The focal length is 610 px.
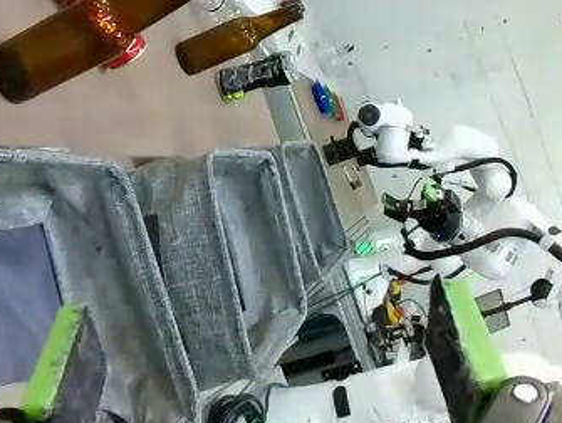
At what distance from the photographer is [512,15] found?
3.418m

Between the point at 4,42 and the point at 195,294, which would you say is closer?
the point at 4,42

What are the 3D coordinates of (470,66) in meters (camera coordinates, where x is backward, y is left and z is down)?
(-3.545, -1.172, -0.866)

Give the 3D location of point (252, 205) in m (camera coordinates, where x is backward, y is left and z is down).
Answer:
(-0.813, 0.038, -0.007)

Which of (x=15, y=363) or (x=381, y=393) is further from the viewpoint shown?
(x=381, y=393)

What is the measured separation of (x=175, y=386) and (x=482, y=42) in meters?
3.505

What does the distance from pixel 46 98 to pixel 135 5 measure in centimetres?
15.5

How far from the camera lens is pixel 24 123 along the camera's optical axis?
477mm

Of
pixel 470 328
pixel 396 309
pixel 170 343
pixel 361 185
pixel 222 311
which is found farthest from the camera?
pixel 361 185

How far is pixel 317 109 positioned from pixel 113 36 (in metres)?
2.145

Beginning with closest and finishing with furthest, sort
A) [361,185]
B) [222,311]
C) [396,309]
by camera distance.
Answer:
[222,311] < [396,309] < [361,185]

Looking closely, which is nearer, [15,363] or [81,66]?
[15,363]

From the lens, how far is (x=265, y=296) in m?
0.807

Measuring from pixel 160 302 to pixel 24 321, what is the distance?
0.357ft

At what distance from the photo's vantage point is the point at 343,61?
3682 millimetres

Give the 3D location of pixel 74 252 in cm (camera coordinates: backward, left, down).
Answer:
(-47.4, 16.6, 3.5)

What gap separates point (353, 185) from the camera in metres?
2.642

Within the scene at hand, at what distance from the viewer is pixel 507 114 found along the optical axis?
3.525 metres

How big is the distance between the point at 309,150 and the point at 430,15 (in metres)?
2.788

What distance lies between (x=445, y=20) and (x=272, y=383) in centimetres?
301.8

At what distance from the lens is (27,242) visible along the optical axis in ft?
1.423

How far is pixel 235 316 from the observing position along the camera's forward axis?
0.530 m

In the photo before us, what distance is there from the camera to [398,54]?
366.3 centimetres
